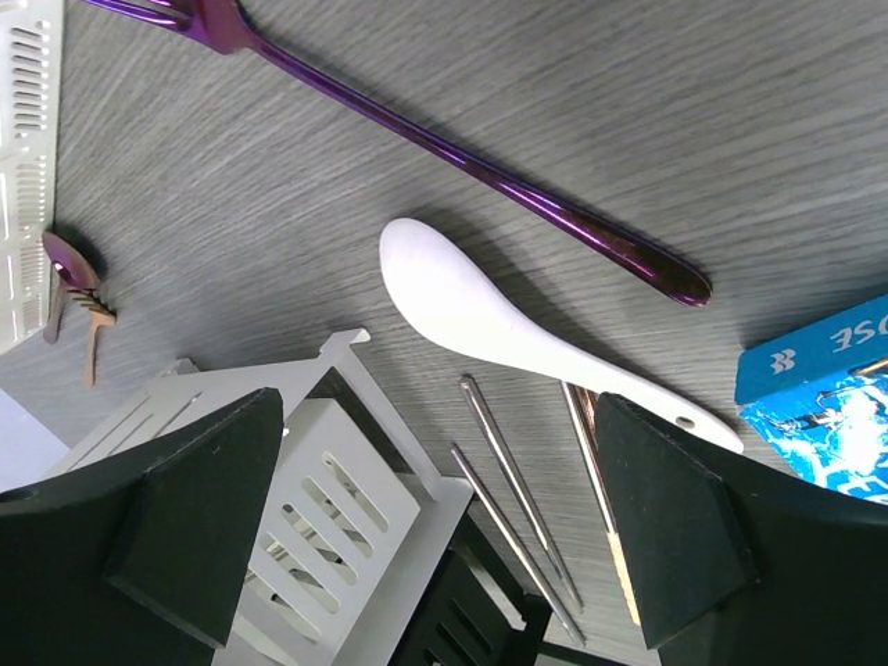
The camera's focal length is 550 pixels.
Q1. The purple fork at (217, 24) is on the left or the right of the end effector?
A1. left

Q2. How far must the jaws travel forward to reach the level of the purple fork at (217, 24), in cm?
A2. 9.2 cm

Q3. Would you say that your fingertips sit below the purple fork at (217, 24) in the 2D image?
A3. yes

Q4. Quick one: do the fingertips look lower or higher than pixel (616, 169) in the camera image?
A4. lower

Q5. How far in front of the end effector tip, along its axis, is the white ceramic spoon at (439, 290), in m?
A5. 0.040 m

